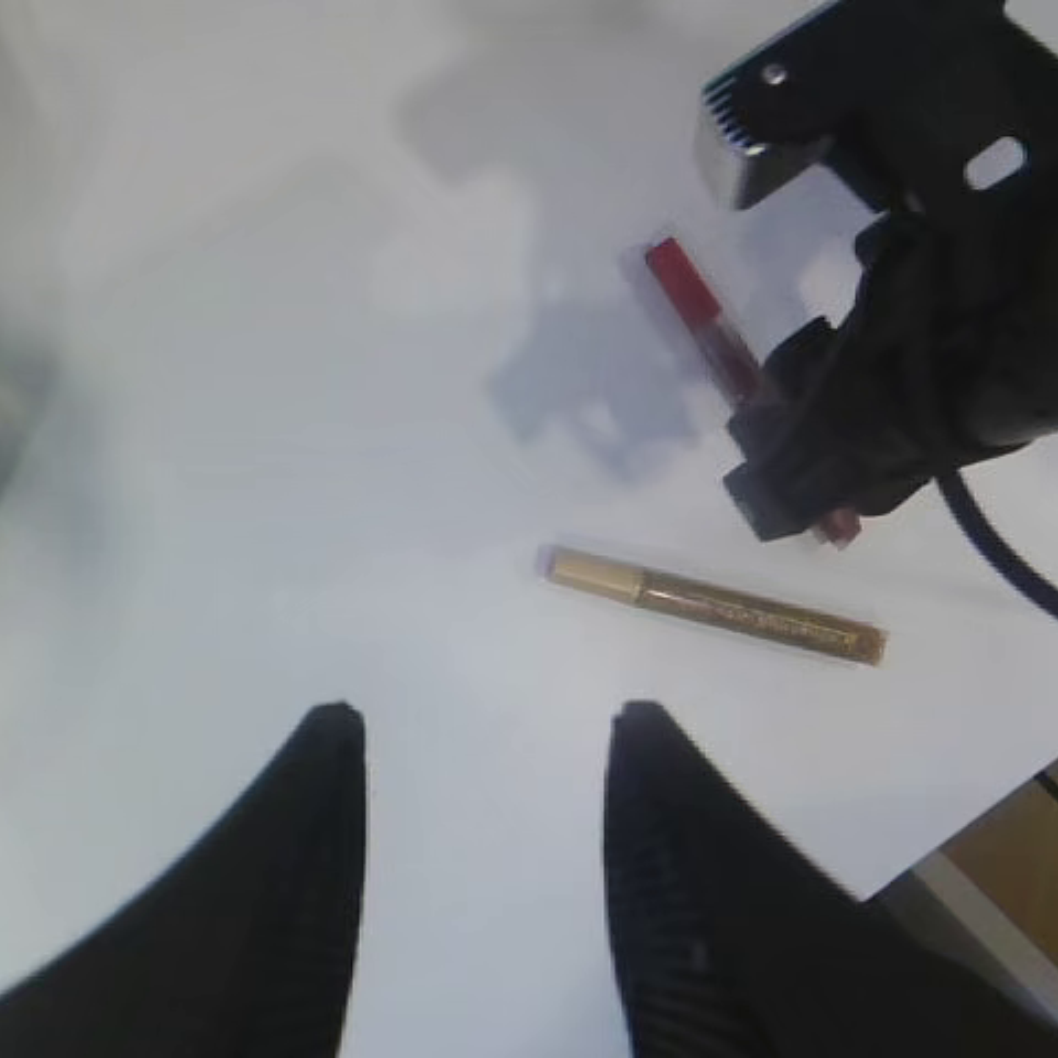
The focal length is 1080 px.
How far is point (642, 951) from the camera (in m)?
0.101
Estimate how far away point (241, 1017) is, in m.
0.065
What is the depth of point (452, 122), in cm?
38.6
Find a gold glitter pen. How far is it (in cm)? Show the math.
Position in the image: (635, 585)
Opposite edges: (547, 564), (883, 648)
Size in pixels = √((883 − 547)² + (648 − 564)²) = 346 px
True size ≈ 12.8 cm
Distance from the camera = focal length × true size / size in pixels = 1080 × 12.8 / 346 = 40.0 cm
